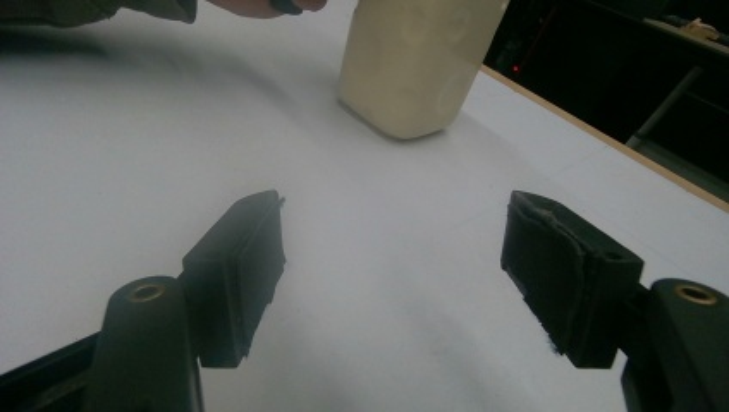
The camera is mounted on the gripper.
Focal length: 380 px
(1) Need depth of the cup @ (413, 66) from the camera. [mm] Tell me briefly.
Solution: Relative to the camera, the cup @ (413, 66) sits at a depth of 235 mm.
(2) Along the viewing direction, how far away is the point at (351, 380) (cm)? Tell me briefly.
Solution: In camera coordinates, the point at (351, 380) has a depth of 13.5 cm.
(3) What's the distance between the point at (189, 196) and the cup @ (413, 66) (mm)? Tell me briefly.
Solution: The vector from the point at (189, 196) to the cup @ (413, 66) has a length of 152 mm.
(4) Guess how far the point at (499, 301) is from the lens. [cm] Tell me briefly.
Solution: The depth of the point at (499, 301) is 18.3 cm.
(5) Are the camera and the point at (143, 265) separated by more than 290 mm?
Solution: Nope.
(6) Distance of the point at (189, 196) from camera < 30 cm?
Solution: Yep.
